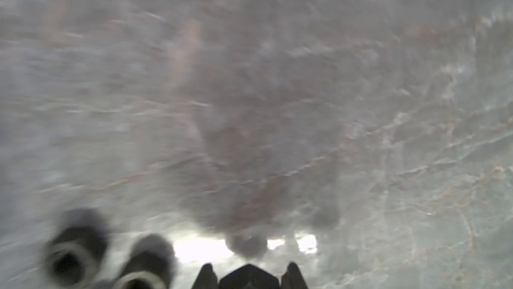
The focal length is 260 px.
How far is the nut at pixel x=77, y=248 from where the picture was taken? around 10.2 cm
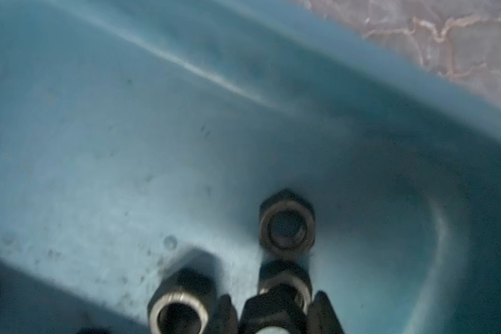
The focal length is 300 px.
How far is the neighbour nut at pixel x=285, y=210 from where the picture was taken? around 11.7 cm
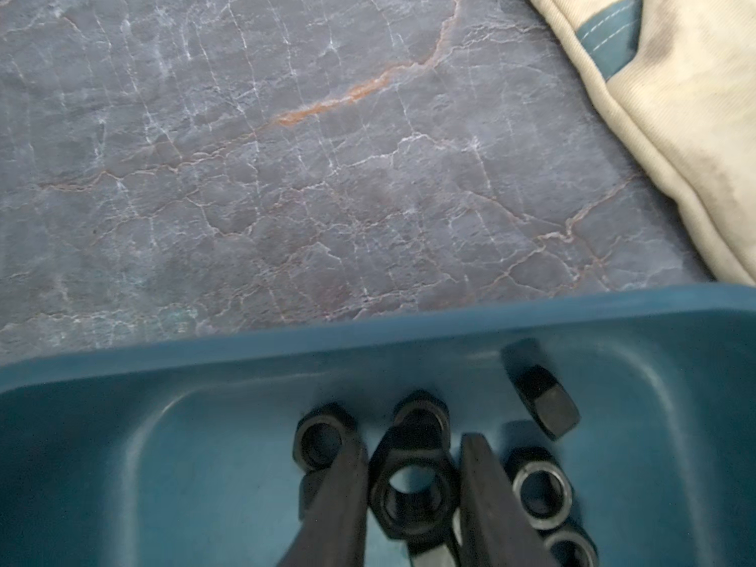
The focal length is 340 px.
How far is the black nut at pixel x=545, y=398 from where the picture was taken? around 11.4 cm
